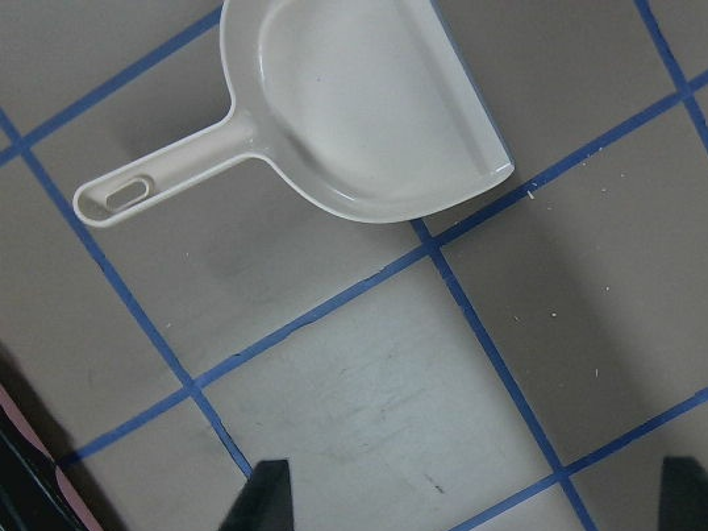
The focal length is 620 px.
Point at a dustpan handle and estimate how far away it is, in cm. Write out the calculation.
Pixel: (155, 177)
Edge pixels: (78, 214), (253, 132)
Span in the image = √((253 − 78)² + (214 − 132)²) = 193 px
True span ≈ 13.0 cm
Distance = focal length × true span / span in the image = 620 × 13.0 / 193 = 41.8 cm
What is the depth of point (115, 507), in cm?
55.2
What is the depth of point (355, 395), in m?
0.538
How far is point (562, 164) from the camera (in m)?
0.503
